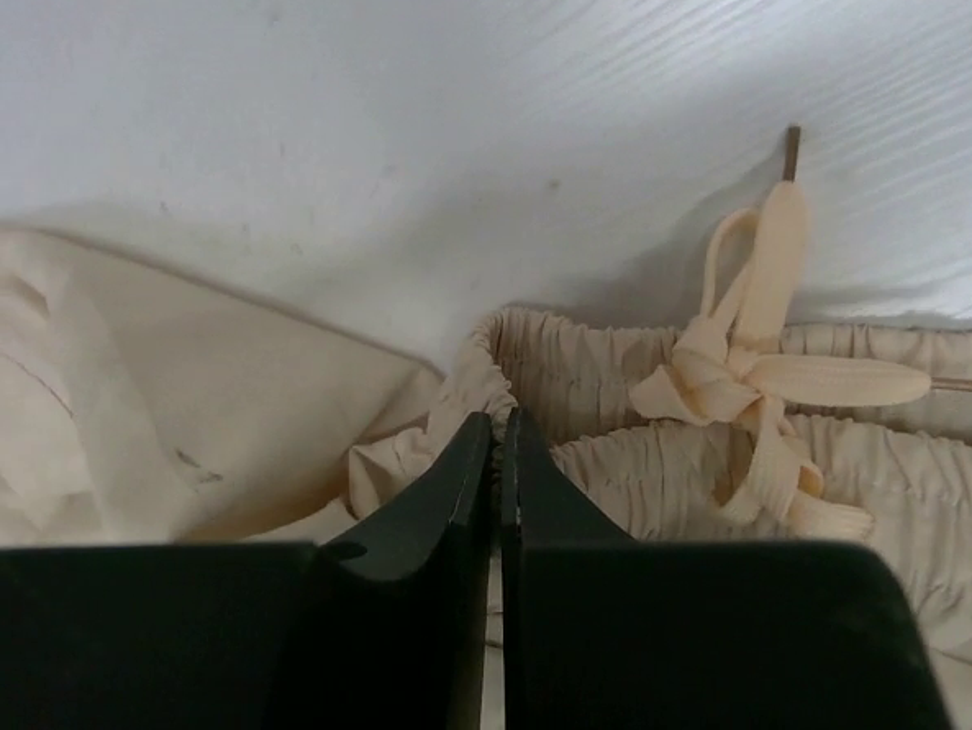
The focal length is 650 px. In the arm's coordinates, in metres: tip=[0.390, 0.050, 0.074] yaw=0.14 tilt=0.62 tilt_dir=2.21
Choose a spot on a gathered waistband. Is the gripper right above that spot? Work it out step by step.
Gathered waistband: at (638, 378)
Going straight down, the gripper lands at: (541, 378)
Error right in the picture: about 0.026 m
Error up in the picture: about 0.002 m
Picture right, in the arm's axes = (cos(yaw), sin(yaw)) = (cos(0.14), sin(0.14)) = (0.990, 0.140)
Picture up, in the arm's axes = (-sin(yaw), cos(yaw)) = (-0.140, 0.990)
Move = error right * picture right + error up * picture up = 0.026 * (0.990, 0.140) + 0.002 * (-0.140, 0.990) = (0.025, 0.006) m
Goal = tip + move = (0.390, 0.050) + (0.025, 0.006) = (0.415, 0.056) m
Distance to move = sqrt(0.025^2 + 0.006^2) = 0.026 m
Lined up (within 0.02 m)? 0.026 >= 0.02, so no
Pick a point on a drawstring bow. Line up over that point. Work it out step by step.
Drawstring bow: at (744, 383)
Going straight down, the gripper lands at: (541, 378)
Error right in the picture: about 0.052 m
Error up in the picture: about 0.008 m
Picture right, in the arm's axes = (cos(yaw), sin(yaw)) = (cos(0.14), sin(0.14)) = (0.990, 0.140)
Picture up, in the arm's axes = (-sin(yaw), cos(yaw)) = (-0.140, 0.990)
Move = error right * picture right + error up * picture up = 0.052 * (0.990, 0.140) + 0.008 * (-0.140, 0.990) = (0.050, 0.015) m
Goal = tip + move = (0.390, 0.050) + (0.050, 0.015) = (0.440, 0.065) m
Distance to move = sqrt(0.050^2 + 0.015^2) = 0.052 m
Lined up already (within 0.02 m)? 0.052 >= 0.02, so no
